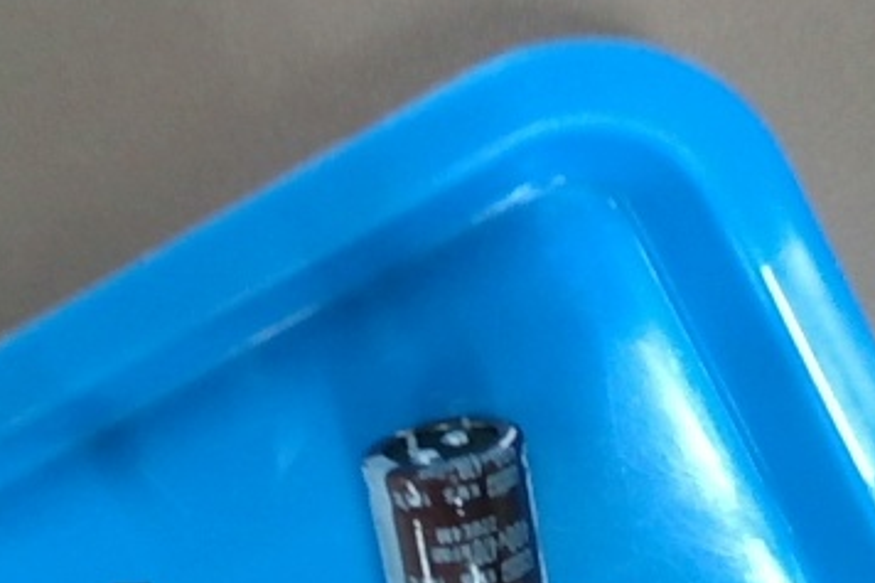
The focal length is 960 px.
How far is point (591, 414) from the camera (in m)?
0.187
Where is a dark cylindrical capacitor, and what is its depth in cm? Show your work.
Pixel: (451, 485)
Edge pixels: (387, 576), (537, 550)
Apparent span = √((537 - 387)² + (576 - 550)²) = 152 px
True span ≈ 2.7 cm
Distance = focal length × true span / apparent span = 960 × 2.7 / 152 = 17.1 cm
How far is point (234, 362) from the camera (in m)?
0.188
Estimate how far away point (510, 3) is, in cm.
17.7
